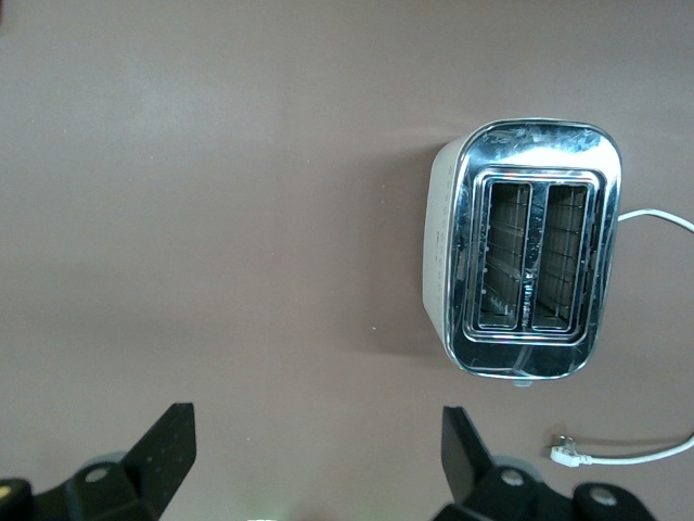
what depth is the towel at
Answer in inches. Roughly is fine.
Not in frame
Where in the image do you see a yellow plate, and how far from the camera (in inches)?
Not found
